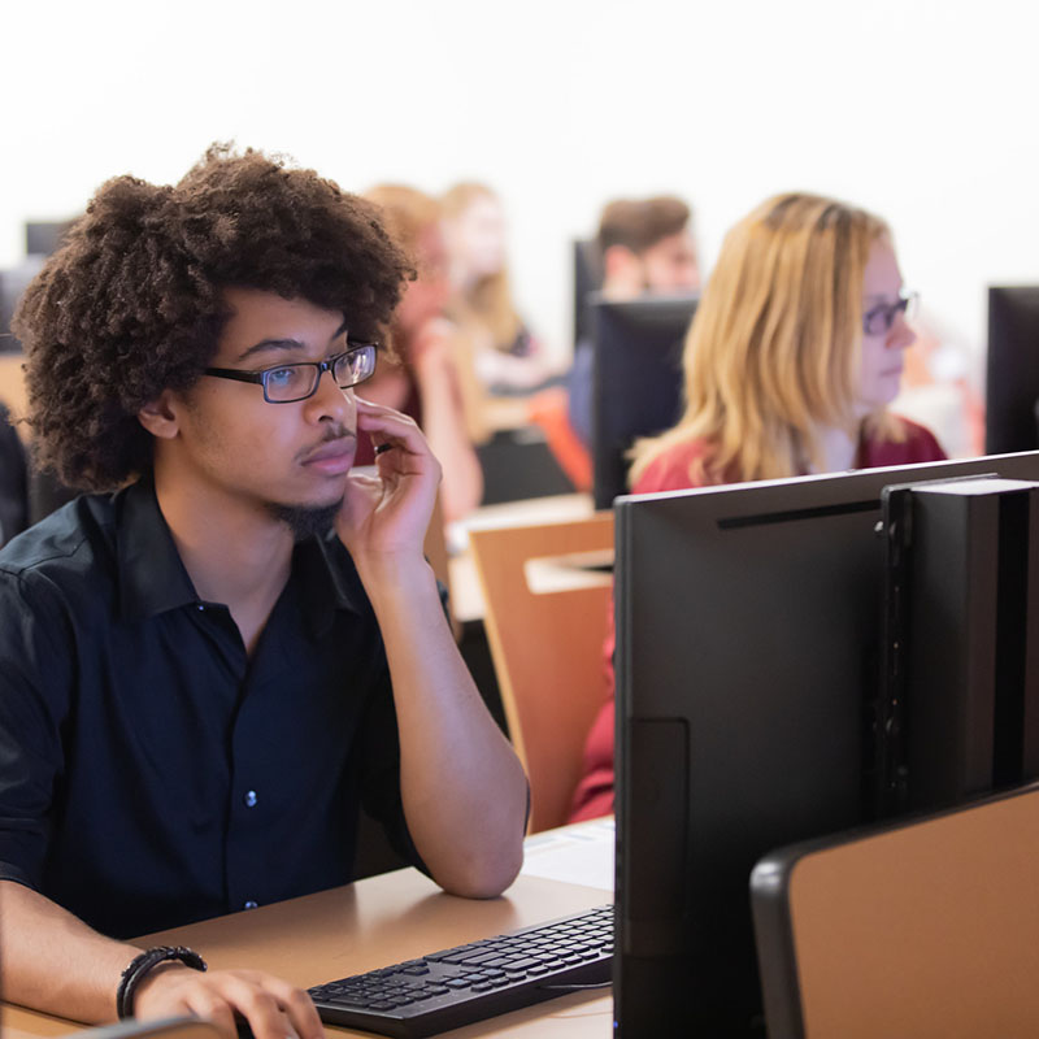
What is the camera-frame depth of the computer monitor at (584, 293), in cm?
460.9
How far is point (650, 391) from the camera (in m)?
2.771
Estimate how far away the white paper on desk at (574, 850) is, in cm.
157.2
